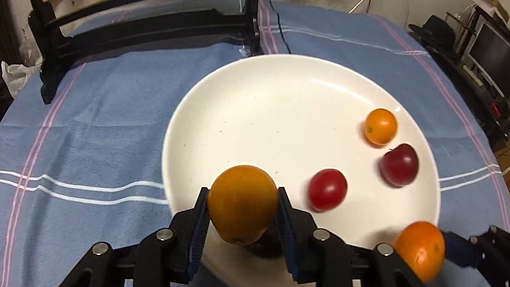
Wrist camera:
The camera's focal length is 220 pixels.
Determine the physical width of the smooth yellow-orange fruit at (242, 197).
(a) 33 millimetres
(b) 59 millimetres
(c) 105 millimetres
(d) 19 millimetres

(a) 33 millimetres

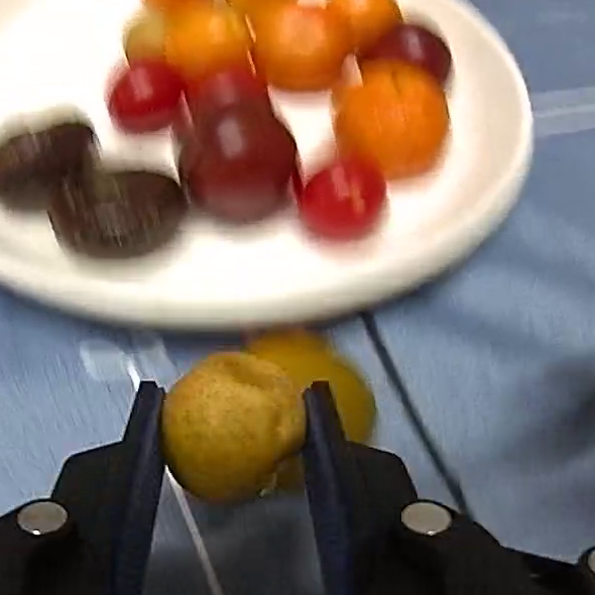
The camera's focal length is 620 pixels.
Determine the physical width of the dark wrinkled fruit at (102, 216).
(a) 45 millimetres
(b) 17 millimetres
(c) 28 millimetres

(c) 28 millimetres

